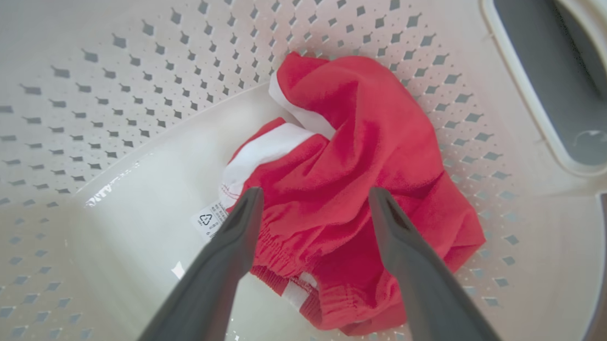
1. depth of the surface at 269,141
about 150 mm
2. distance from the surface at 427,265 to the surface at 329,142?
about 85 mm
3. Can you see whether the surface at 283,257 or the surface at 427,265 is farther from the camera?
the surface at 283,257
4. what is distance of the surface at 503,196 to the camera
about 144 mm
